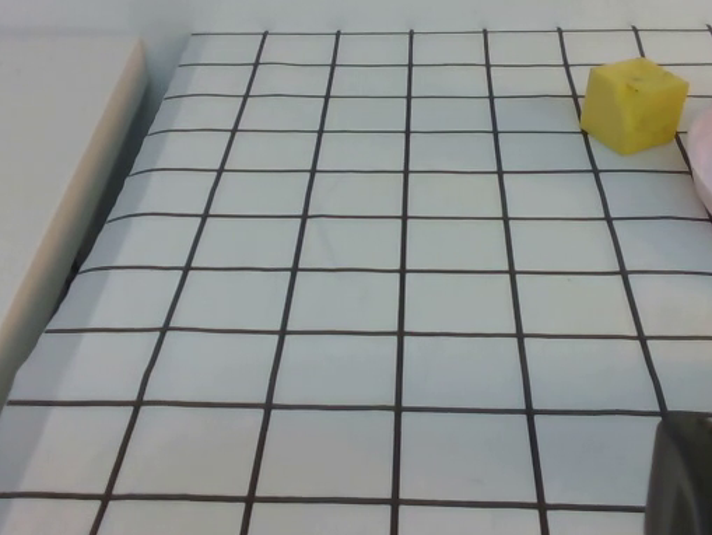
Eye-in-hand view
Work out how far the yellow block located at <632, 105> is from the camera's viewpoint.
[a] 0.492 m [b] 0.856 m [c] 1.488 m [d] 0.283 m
[a]
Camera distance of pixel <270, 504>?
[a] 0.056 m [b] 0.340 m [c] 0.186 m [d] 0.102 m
[b]
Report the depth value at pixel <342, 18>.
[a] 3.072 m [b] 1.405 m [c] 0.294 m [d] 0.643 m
[d]
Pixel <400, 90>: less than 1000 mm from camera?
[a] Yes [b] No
[a]
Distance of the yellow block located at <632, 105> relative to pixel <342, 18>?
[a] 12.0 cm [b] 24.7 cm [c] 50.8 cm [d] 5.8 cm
[b]
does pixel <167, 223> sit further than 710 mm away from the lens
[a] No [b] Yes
[a]
